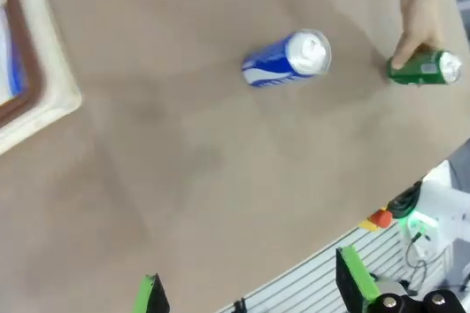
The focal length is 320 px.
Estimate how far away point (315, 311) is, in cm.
69.2
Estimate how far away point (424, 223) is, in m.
0.695
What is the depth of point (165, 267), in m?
0.419
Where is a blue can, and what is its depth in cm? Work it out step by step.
Position in the image: (288, 59)
Edges: (280, 41), (292, 80)
Size in pixels = √((292 − 280)² + (80 − 41)²) = 41 px
Real size ≈ 4.4 cm
Distance from the camera = focal length × real size ÷ size in pixels = 320 × 4.4 ÷ 41 = 34.3 cm
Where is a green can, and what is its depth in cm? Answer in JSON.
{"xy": [424, 67], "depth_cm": 41.9}
